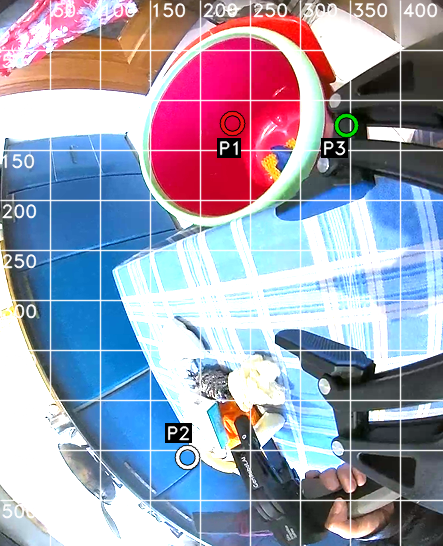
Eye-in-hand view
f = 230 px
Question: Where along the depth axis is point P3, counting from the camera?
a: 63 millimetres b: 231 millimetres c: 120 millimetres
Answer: a

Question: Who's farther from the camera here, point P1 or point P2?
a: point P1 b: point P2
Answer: b

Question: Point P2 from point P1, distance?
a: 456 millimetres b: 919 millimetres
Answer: b

